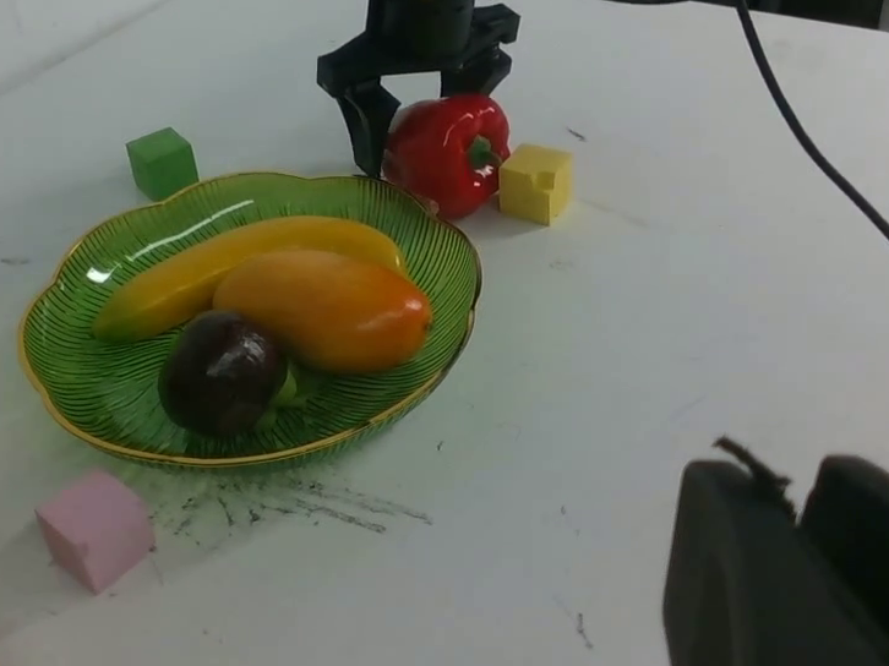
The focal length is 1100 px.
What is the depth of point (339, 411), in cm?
52.4
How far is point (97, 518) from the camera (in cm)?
45.8
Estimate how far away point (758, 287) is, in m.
0.594
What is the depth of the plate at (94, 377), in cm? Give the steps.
Physical size ~ 23.3 cm
Edges: (22, 320), (473, 320)
Size in pixels = 473 - 22 = 451 px
Depth = focal length * physical size / size in pixels = 1100 * 23.3 / 451 = 56.8 cm
